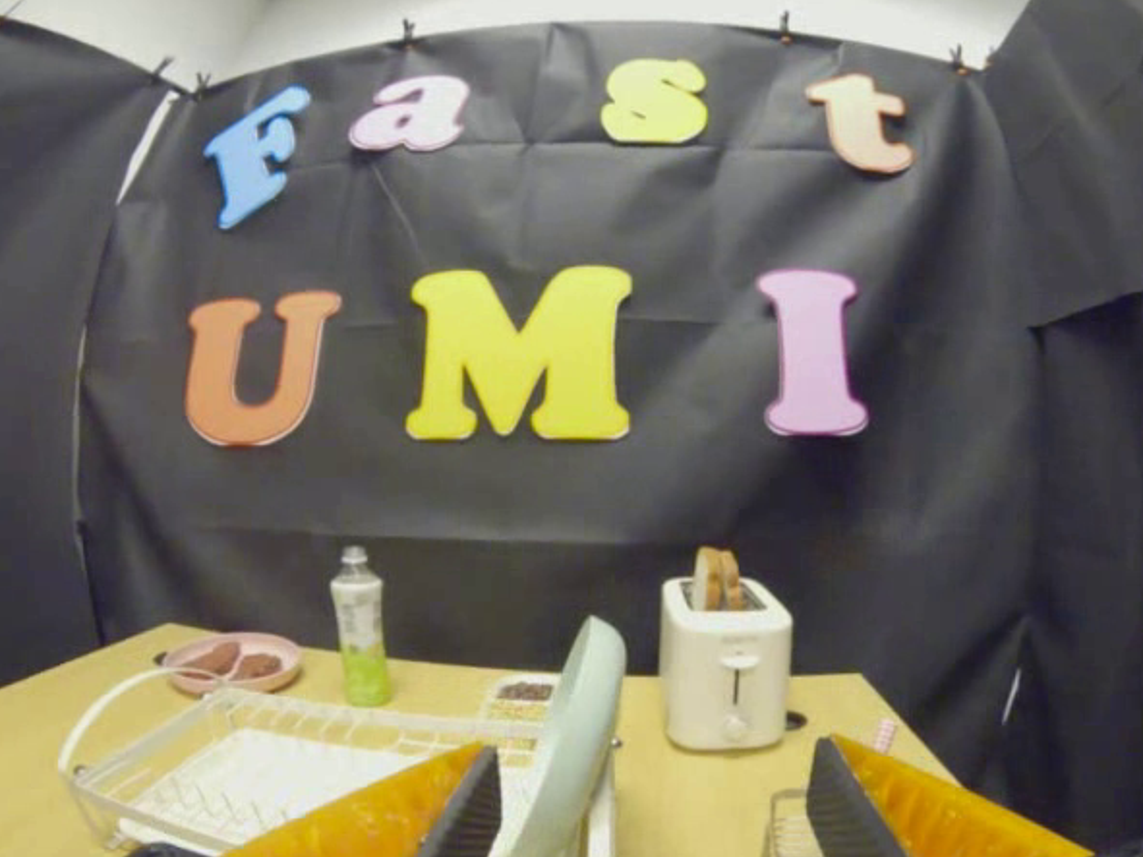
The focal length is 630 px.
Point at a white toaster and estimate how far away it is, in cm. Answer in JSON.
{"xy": [728, 645], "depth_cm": 58.5}
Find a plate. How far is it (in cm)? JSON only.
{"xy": [211, 650], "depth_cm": 68.4}
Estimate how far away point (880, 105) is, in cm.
88.4
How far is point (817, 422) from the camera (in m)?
0.937
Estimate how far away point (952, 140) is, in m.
0.888
